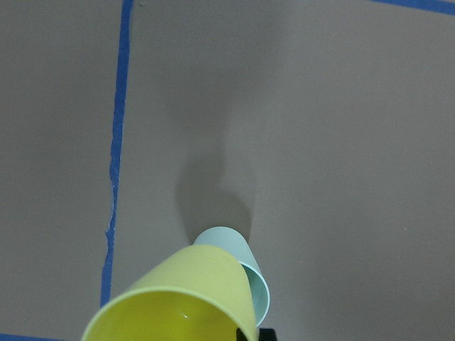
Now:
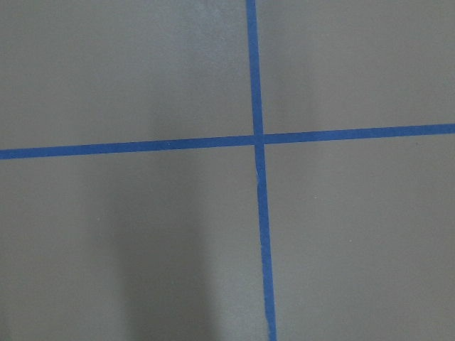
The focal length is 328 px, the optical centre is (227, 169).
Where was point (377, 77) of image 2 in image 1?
out of view
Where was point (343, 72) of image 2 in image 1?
out of view
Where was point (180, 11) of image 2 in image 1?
out of view
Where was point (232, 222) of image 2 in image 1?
out of view
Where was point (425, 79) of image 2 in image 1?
out of view
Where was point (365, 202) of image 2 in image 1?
out of view
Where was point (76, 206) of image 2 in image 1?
[357, 61]
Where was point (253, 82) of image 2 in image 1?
out of view
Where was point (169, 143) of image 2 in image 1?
out of view
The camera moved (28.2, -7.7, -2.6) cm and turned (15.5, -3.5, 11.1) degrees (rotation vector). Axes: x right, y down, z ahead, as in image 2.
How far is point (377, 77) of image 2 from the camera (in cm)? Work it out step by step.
Same point in image 1: out of view, so can't triangulate
Estimated depth ≈ 34.2 cm
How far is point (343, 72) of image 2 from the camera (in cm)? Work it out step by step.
Same point in image 1: out of view, so can't triangulate
Estimated depth ≈ 34.2 cm
